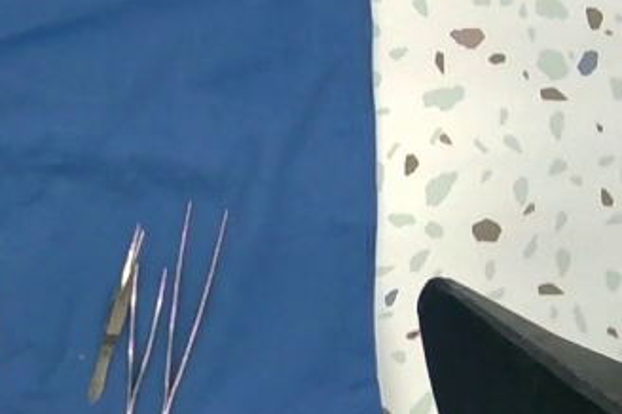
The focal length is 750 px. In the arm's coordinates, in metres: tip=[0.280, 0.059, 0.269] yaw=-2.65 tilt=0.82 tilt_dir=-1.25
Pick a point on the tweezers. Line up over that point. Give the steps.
Tweezers: pixel (114, 327)
Where the gripper would land: (126, 205)
Error right in the picture ≈ -0.006 m
Error up in the picture ≈ -0.067 m
Picture right, in the arm's axes = (cos(yaw), sin(yaw)) = (cos(-2.65), sin(-2.65)) = (-0.882, -0.472)
Picture up, in the arm's axes = (-sin(yaw), cos(yaw)) = (0.472, -0.882)
Move = error right × picture right + error up × picture up = -0.006 × (-0.882, -0.472) + (-0.067) × (0.472, -0.882) = (-0.026, 0.062) m
New position = tip + move = (0.280, 0.059) + (-0.026, 0.062) = (0.254, 0.121) m
Distance to move = √((-0.026)² + 0.062²) = 0.067 m
Lined up before moving (within 0.02 m)? 0.067 ≥ 0.02, so no
